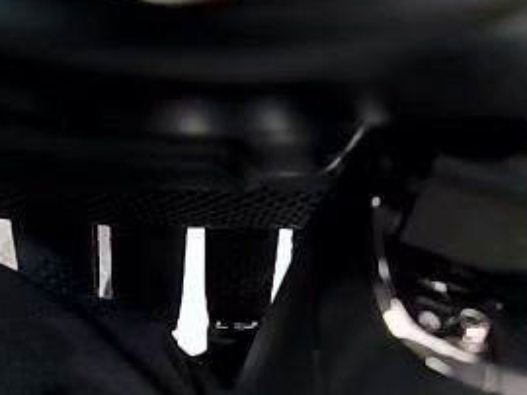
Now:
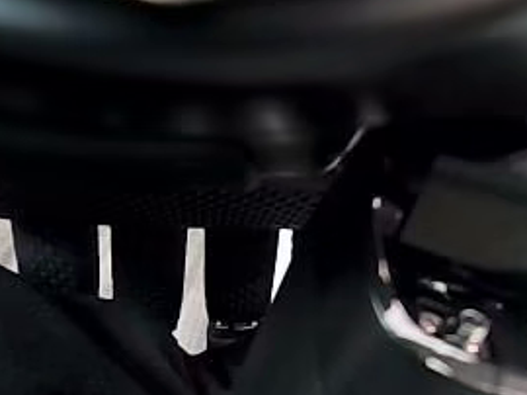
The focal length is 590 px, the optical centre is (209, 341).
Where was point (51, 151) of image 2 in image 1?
on the gripper
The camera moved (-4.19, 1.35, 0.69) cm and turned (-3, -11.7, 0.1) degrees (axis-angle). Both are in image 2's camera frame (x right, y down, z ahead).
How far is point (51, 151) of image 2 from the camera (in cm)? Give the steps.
Match in image 1: it moves with the camera, so can't triangulate
Depth ≈ 6.2 cm
